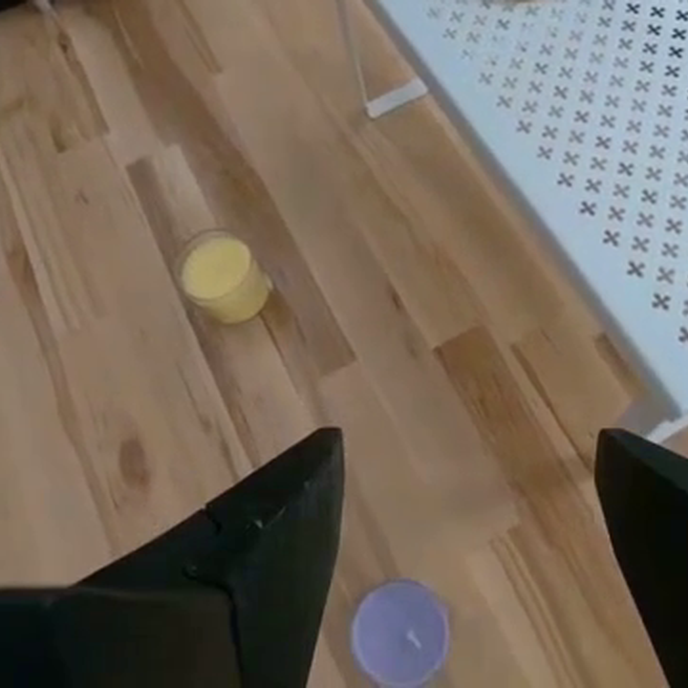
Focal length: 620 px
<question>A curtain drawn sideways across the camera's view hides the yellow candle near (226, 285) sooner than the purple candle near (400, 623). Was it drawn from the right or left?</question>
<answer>left</answer>
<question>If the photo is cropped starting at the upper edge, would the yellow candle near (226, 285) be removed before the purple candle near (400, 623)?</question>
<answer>yes</answer>
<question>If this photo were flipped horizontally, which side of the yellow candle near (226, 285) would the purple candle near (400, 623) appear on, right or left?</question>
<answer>left</answer>
